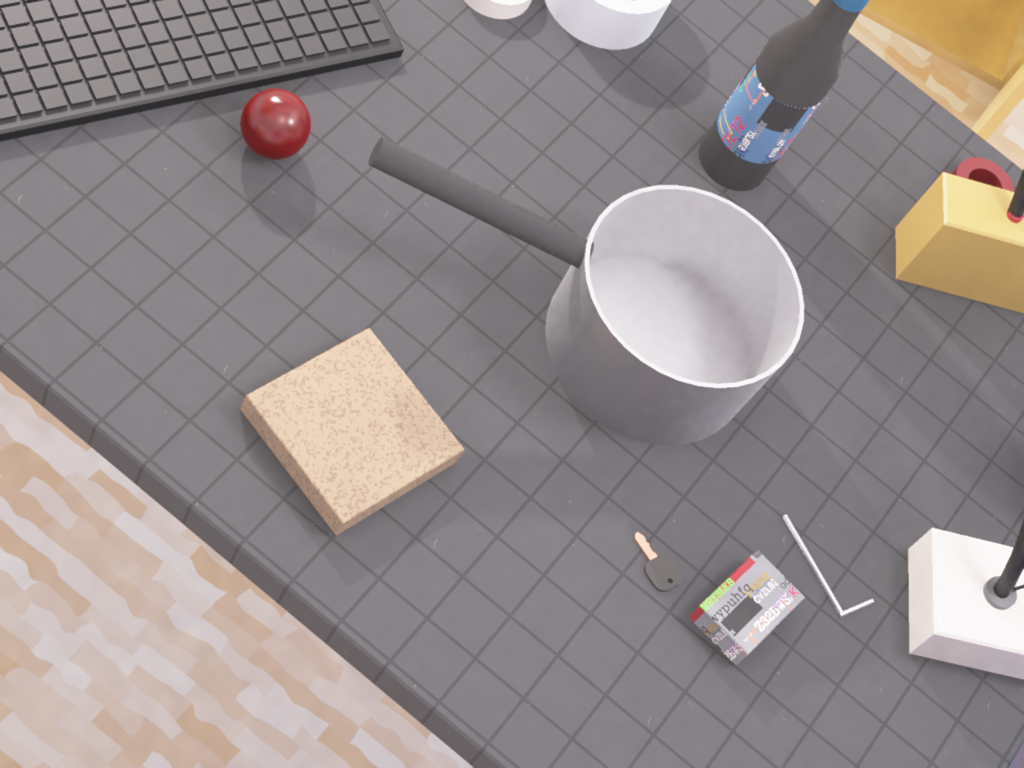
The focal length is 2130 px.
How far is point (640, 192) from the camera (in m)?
1.56
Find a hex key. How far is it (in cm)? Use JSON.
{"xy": [821, 578], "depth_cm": 155.7}
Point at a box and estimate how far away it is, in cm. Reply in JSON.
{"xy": [351, 430], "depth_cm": 147.3}
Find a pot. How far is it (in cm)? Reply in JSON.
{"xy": [654, 294], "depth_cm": 163.4}
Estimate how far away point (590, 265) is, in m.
1.63
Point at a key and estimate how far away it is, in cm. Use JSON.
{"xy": [659, 567], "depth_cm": 151.9}
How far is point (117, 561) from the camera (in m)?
2.21
